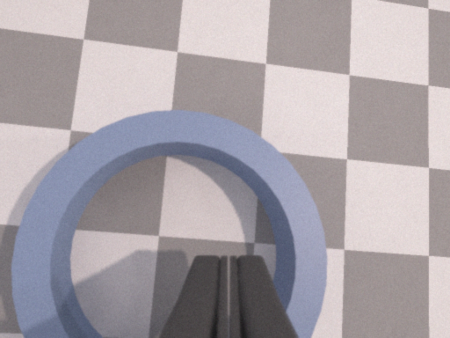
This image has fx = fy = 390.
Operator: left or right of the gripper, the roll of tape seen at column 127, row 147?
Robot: The roll of tape seen at column 127, row 147 is positioned to the gripper's left.
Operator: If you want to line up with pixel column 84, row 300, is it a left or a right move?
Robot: Pixel column 84, row 300 is positioned to the gripper's left.
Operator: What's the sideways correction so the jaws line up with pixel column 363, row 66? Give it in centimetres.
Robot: For the fingers to line up with pixel column 363, row 66, the hand should shift 5.8cm right.
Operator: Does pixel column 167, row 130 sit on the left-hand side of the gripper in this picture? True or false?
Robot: true
